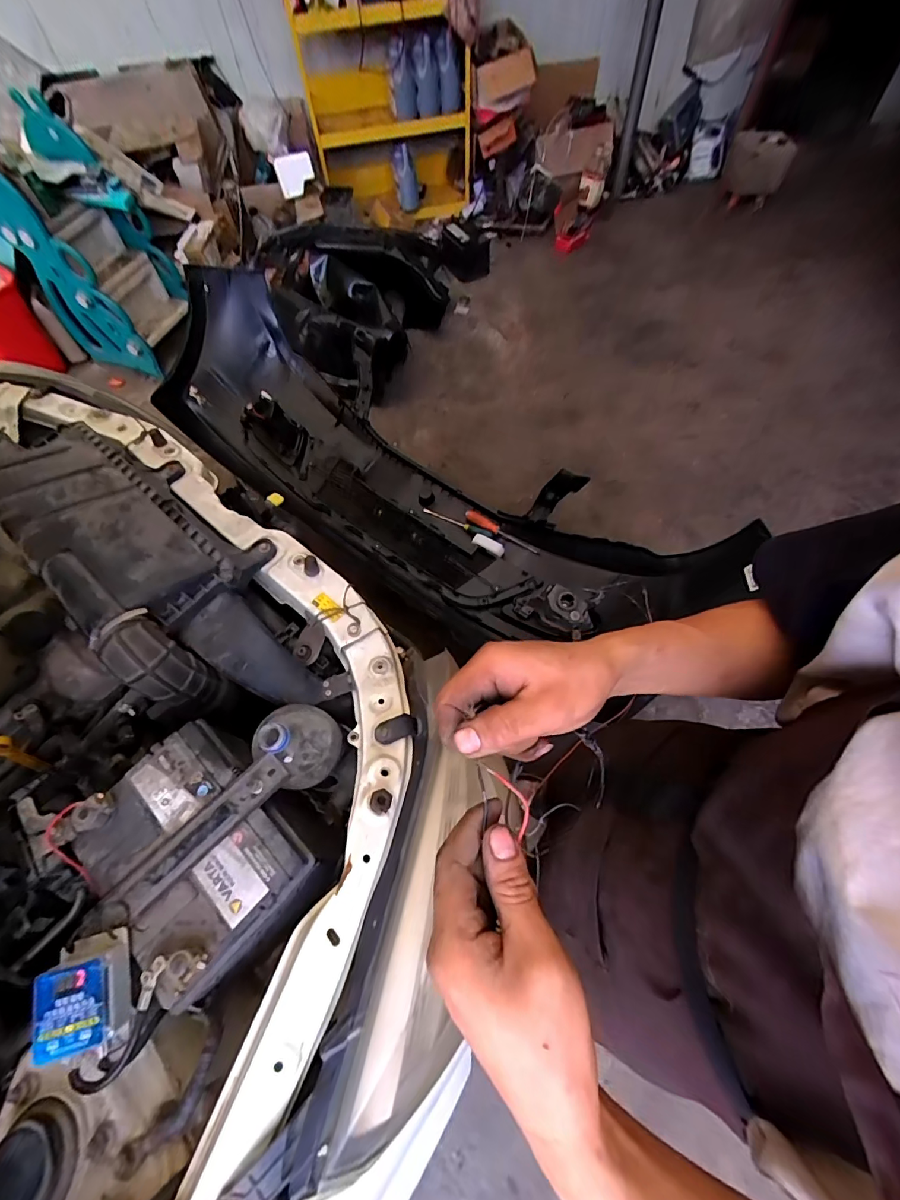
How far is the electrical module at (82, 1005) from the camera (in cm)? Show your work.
Edges: (124, 927), (32, 1066)
True size ≈ 14.8 cm
Apparent size = √((124 − 32)² + (1066 − 927)²) = 167 px
Focal length ≈ 450 px
Depth = focal length × true size ÷ apparent size = 450 × 14.8 ÷ 167 = 39.9 cm
